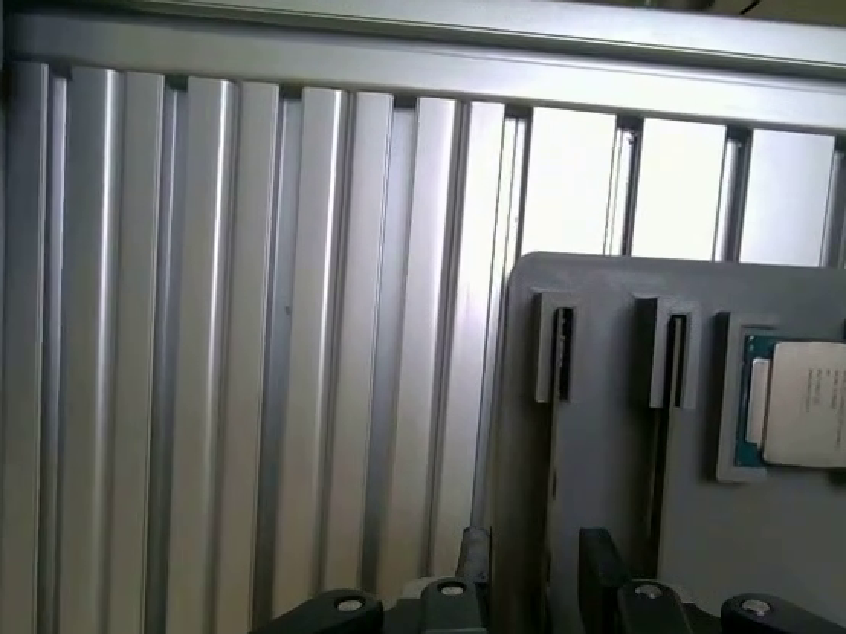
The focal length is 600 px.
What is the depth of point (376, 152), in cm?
21.1
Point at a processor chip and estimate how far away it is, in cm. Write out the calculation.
Location: (816, 401)
Endpoints: (814, 468), (819, 341)
Size in the image = sqrt((819 - 814)^2 + (468 - 341)^2) = 127 px
True size ≈ 4.3 cm
Depth = focal length * true size / size in the image = 600 * 4.3 / 127 = 20.3 cm
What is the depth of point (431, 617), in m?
0.10
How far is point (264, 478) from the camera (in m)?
0.22
